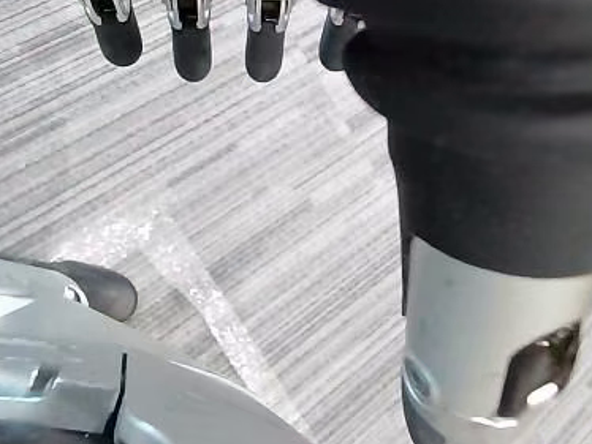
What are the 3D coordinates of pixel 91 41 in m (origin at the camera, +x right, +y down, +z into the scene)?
(-0.234, -0.206, 0.513)

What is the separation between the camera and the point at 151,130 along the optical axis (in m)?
0.536

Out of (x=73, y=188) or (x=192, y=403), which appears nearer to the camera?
(x=192, y=403)

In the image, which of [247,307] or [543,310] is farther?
[247,307]

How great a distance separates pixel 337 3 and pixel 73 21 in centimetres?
54.8

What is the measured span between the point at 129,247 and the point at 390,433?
0.404 meters

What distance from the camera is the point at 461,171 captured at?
0.065 m

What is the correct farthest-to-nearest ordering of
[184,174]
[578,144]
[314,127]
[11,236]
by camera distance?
[314,127], [184,174], [11,236], [578,144]

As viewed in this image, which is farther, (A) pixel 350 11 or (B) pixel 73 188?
(B) pixel 73 188

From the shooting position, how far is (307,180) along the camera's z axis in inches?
24.07

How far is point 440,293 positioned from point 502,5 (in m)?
0.043

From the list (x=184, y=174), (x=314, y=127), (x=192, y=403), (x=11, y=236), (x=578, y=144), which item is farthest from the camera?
(x=314, y=127)

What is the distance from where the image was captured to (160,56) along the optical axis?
54.0 centimetres

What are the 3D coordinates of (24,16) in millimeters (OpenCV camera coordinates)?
(-299, -227, 487)

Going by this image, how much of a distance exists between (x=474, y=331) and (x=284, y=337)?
0.528 metres

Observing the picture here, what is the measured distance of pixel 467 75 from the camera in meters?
0.057

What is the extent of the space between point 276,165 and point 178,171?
0.123 meters

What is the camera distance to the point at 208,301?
1.824ft

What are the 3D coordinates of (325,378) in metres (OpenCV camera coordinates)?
(0.033, 0.191, 0.609)

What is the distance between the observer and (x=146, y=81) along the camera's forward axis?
53.6cm

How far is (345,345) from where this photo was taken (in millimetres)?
623

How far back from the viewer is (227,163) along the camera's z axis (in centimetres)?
57.0

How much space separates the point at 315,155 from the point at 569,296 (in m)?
0.552
